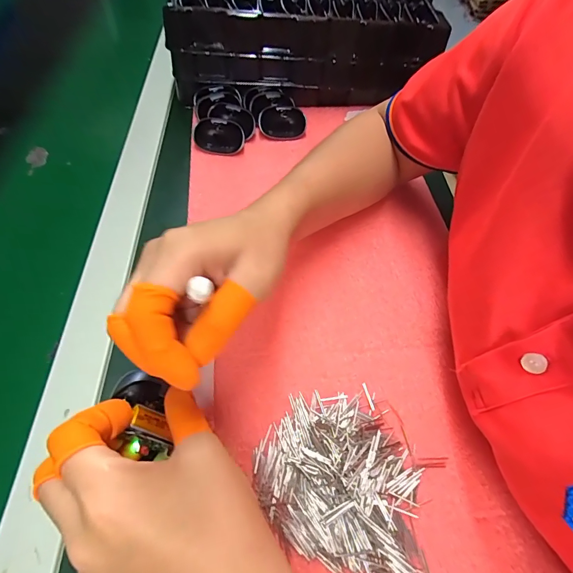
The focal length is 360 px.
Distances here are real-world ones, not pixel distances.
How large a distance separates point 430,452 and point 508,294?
0.13 meters

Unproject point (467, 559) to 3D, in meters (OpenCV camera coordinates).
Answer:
(0.113, 0.171, 0.226)

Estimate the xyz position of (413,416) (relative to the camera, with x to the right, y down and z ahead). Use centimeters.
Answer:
(9.6, 9.8, 27.3)

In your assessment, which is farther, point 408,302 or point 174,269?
point 408,302

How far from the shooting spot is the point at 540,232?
201 mm

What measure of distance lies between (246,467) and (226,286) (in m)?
0.14

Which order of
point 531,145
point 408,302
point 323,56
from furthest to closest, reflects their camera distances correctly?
point 323,56 → point 408,302 → point 531,145

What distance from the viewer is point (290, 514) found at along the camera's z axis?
23.2 centimetres

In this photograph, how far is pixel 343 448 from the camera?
0.831 ft

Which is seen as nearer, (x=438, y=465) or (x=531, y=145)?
(x=531, y=145)

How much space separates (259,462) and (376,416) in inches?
3.61

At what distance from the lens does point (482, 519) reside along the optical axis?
239 millimetres

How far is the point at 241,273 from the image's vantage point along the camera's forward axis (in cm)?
19.2

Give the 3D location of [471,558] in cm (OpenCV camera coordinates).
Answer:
(11.6, 17.0, 22.7)

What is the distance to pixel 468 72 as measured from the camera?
259 mm

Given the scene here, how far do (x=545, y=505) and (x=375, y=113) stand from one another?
33.2 cm

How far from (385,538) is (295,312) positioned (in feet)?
0.56

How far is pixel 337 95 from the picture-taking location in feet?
1.59

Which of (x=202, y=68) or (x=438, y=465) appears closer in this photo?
(x=438, y=465)

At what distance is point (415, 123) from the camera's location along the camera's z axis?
0.991 ft

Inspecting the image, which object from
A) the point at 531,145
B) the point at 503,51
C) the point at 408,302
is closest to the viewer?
the point at 531,145

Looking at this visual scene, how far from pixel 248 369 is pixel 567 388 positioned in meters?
0.20

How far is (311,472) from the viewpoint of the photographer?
0.24 metres
